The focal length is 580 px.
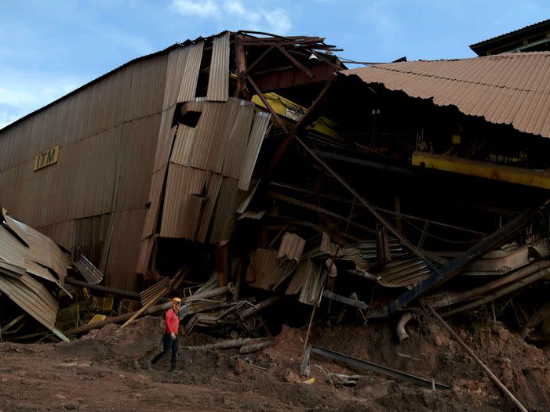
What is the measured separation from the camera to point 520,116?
38.2ft

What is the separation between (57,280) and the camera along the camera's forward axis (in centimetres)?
1755

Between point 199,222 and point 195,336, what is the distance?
3676mm

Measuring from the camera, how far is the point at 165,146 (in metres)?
17.9

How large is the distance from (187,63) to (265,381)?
37.3 ft

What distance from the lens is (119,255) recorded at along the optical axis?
19.2m

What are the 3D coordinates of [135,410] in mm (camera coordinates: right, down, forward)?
(-1930, 2836, 8031)

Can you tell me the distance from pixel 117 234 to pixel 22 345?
253 inches

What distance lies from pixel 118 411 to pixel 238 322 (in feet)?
22.2

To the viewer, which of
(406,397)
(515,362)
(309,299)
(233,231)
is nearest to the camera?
(406,397)

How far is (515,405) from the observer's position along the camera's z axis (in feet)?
33.5

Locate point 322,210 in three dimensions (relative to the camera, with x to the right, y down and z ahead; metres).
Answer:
(1.22, 0.11, 14.99)

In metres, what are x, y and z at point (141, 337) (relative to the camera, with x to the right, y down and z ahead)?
(-3.33, 3.28, 14.49)

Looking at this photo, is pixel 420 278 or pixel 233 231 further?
pixel 233 231

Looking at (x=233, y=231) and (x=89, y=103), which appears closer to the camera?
(x=233, y=231)

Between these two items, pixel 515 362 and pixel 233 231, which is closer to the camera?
pixel 515 362

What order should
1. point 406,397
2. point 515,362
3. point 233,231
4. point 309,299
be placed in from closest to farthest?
point 406,397 < point 515,362 < point 309,299 < point 233,231

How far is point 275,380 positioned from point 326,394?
1207 mm

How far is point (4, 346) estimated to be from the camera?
44.2ft

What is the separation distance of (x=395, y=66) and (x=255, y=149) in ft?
14.6

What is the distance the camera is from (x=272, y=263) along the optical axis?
49.4 feet

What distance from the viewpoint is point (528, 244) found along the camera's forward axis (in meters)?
12.6

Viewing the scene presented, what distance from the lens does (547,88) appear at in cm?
1320
